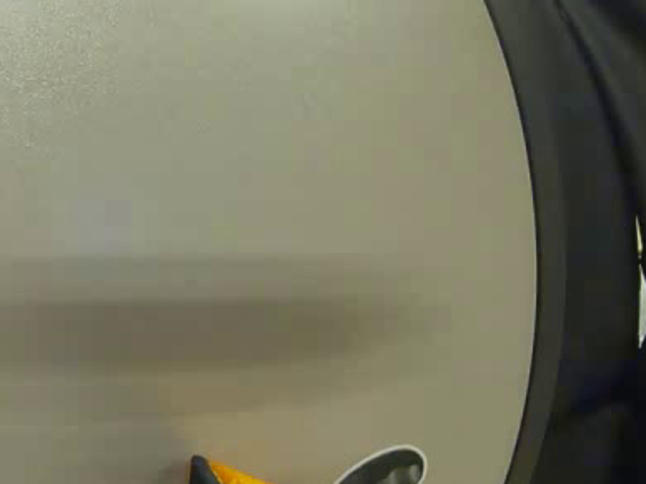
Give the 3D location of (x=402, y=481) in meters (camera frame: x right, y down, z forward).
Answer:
(0.040, 0.098, 0.186)

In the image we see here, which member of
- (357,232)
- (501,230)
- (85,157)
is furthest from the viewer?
(501,230)

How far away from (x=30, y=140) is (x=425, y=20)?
16.6cm

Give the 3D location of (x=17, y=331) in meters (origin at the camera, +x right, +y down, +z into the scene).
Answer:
(-0.077, 0.027, 0.118)

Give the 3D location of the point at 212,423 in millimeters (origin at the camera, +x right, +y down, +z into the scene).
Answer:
(-29, 60, 146)

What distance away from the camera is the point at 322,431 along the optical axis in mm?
166

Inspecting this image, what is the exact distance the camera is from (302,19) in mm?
171

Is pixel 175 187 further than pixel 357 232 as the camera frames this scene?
No

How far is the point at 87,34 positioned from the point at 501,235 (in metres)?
0.17

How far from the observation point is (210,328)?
0.481ft

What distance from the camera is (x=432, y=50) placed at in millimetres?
203

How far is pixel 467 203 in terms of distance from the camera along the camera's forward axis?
0.668 feet

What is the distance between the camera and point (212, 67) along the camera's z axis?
5.99 inches

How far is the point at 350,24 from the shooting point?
0.18 m

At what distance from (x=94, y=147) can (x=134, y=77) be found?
0.090 feet

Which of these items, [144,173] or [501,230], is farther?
[501,230]

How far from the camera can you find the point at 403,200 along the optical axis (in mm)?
186

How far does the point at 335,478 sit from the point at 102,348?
3.85 inches

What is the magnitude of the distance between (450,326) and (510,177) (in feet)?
0.25

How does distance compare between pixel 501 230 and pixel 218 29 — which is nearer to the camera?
pixel 218 29

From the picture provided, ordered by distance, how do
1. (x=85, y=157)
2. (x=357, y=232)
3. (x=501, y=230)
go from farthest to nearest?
(x=501, y=230) → (x=357, y=232) → (x=85, y=157)

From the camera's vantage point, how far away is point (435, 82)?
0.660 feet

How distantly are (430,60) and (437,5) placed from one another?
0.116 feet
